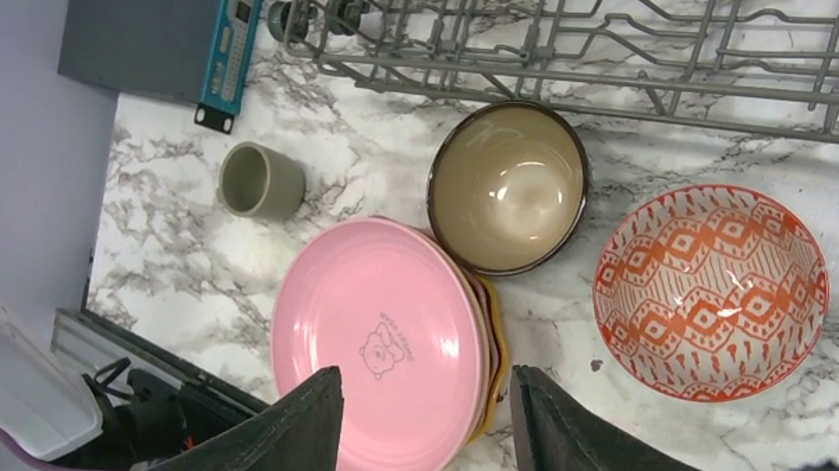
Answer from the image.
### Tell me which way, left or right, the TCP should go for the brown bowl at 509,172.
Right.

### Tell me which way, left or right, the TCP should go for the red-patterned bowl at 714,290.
Right.

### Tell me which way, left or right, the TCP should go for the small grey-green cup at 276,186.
Left.

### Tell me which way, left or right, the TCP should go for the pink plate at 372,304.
Left.

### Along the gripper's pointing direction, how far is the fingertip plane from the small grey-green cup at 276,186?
30.7 centimetres.

